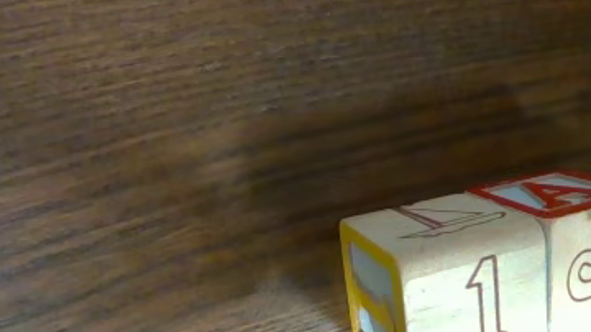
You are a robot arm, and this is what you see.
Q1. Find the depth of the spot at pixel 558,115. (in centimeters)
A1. 12.6 centimeters

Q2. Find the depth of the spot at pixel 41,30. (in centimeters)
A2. 9.7 centimeters

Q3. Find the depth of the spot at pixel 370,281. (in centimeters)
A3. 10.0 centimeters

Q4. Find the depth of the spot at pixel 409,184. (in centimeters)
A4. 11.8 centimeters

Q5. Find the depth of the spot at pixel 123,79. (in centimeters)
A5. 10.1 centimeters

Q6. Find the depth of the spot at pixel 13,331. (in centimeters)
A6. 10.3 centimeters

